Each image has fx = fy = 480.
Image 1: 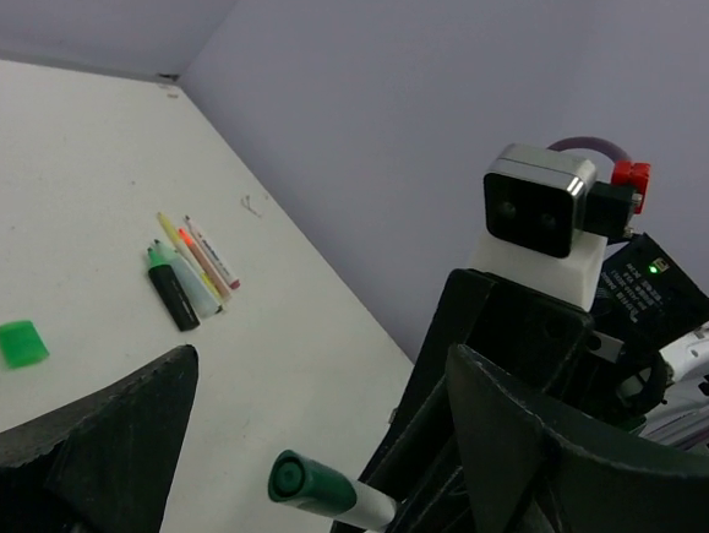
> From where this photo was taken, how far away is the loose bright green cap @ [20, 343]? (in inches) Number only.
13.4
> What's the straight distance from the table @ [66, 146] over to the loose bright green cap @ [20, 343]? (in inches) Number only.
10.8
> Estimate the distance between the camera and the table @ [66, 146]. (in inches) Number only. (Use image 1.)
20.6
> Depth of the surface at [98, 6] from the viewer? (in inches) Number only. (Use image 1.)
24.5
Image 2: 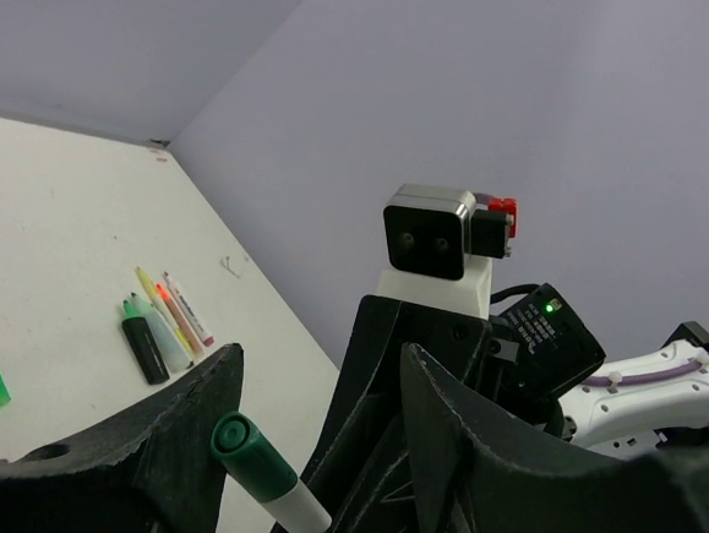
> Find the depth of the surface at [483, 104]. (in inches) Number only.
30.7
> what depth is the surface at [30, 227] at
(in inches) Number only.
19.1
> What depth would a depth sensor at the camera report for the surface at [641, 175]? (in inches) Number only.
28.6
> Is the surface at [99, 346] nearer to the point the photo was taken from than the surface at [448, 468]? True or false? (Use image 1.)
False.
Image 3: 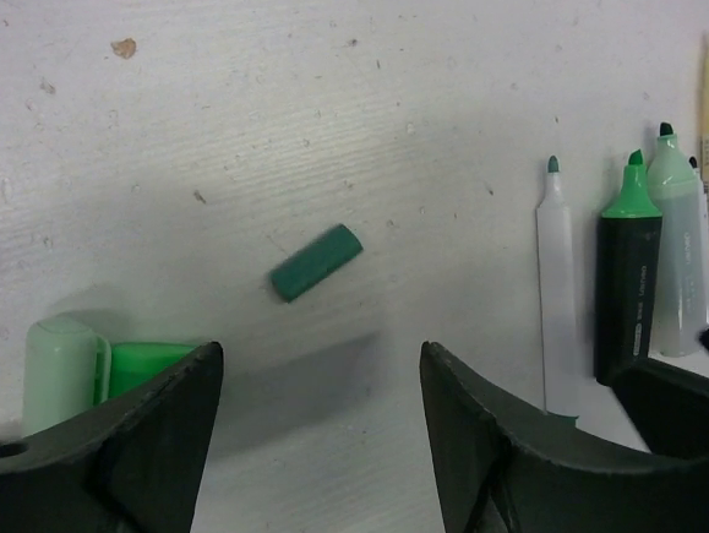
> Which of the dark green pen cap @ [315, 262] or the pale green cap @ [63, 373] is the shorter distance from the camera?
pale green cap
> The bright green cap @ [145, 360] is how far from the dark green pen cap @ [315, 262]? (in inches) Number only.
2.4
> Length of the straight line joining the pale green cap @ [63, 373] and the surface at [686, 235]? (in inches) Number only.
9.4
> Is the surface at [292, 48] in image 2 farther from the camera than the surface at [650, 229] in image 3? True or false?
True.
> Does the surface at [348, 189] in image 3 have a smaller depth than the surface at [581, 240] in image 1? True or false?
True.
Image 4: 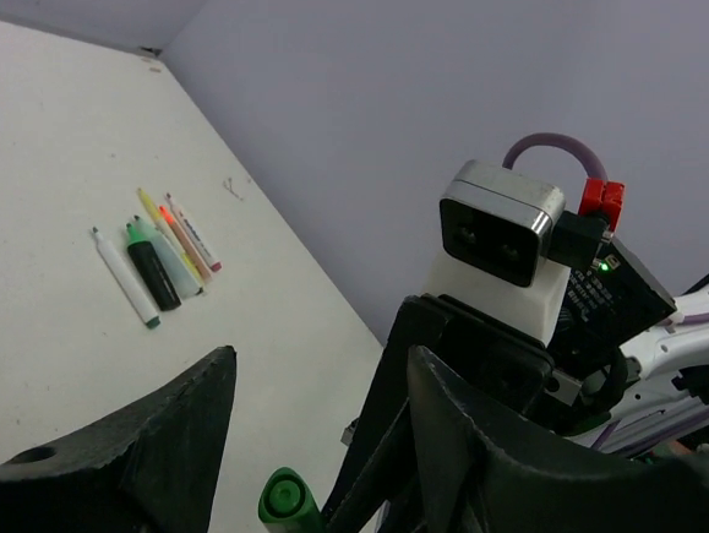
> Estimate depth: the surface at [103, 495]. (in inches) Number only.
2.5
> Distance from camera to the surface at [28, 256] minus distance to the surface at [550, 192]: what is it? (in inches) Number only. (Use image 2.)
-12.0
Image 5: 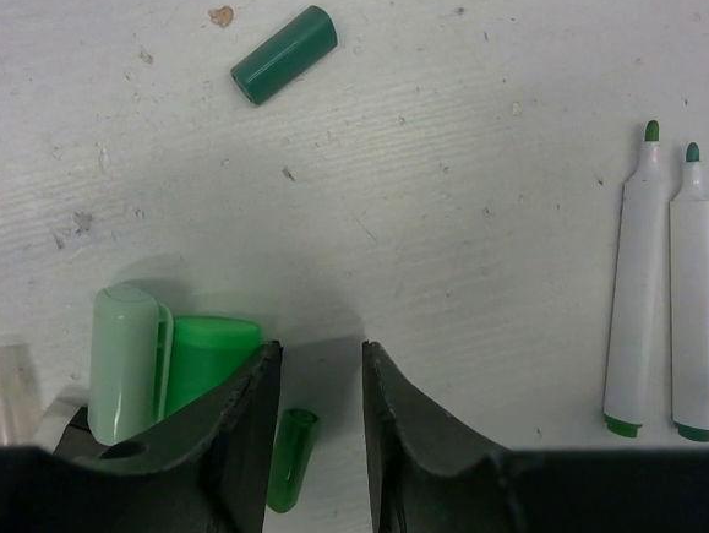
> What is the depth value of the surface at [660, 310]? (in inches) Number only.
7.0
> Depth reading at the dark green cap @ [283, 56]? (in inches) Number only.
5.1
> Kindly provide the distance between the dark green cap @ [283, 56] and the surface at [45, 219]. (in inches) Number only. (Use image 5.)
3.2
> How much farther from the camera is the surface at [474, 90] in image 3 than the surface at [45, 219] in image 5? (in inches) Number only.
1.8
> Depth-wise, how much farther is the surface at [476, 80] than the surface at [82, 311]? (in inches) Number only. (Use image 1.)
13.2
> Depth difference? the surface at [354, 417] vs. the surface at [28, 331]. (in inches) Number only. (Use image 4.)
11.3
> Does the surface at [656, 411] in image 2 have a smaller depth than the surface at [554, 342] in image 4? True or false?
False.
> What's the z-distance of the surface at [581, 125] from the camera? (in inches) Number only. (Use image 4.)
28.5
